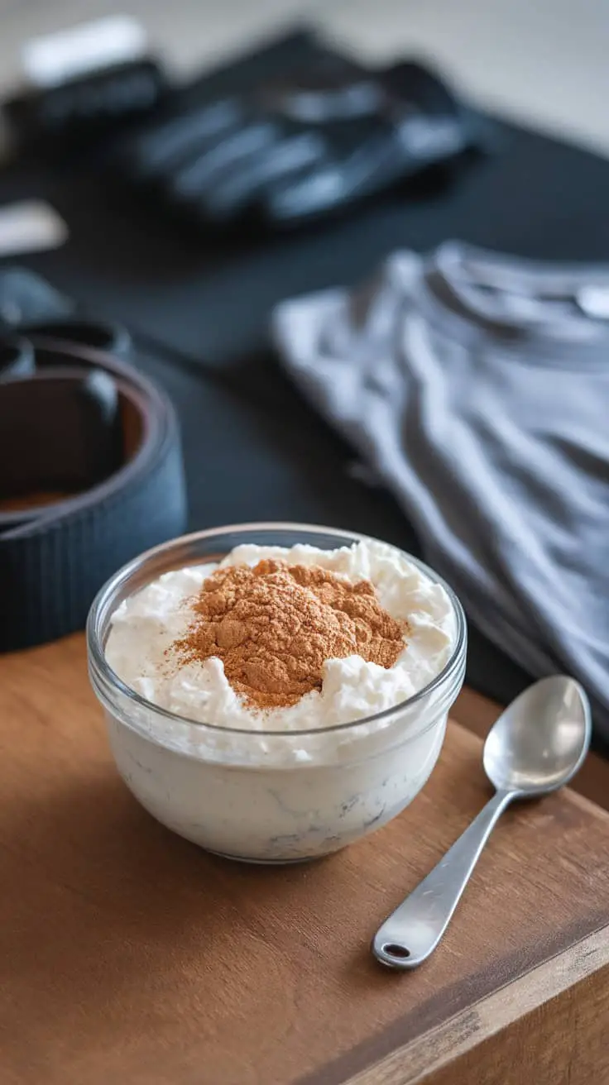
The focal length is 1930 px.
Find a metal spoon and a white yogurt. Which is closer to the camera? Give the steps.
Metal spoon: at (514, 772), depth ≈ 69.0 cm
White yogurt: at (270, 748), depth ≈ 60.0 cm
Depths: 60.0 < 69.0
Answer: white yogurt
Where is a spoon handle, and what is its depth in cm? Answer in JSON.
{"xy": [435, 896], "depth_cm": 63.4}
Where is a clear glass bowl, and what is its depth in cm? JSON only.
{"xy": [266, 765], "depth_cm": 59.8}
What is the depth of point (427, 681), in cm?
62.8
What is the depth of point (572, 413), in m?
0.889
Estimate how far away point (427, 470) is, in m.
0.861
